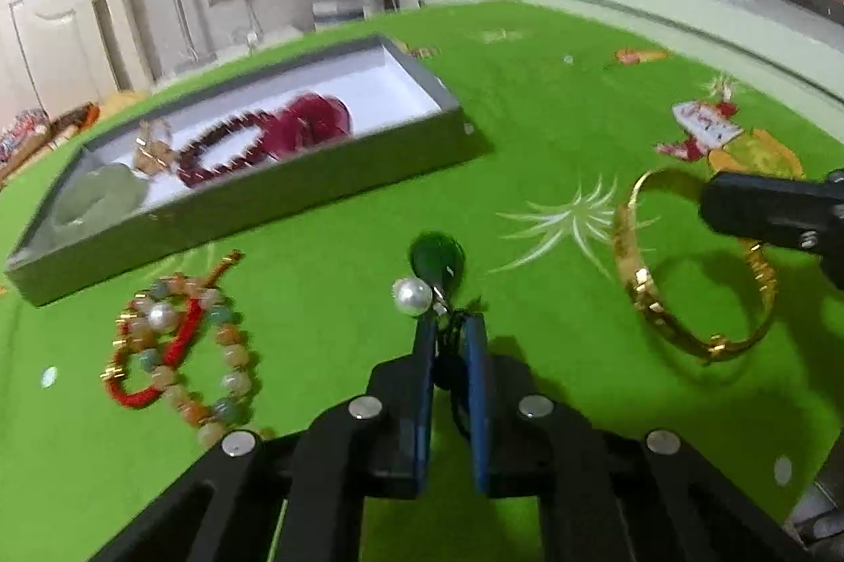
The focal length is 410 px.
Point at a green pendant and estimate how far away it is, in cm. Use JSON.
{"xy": [436, 255], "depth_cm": 15.9}
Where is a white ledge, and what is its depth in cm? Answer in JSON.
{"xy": [753, 29], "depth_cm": 27.2}
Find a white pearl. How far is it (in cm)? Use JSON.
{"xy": [412, 297], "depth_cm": 14.1}
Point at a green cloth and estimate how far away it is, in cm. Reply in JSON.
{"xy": [333, 269], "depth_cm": 16.7}
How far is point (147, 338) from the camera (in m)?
0.134
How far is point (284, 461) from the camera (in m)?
0.066
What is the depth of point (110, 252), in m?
0.160
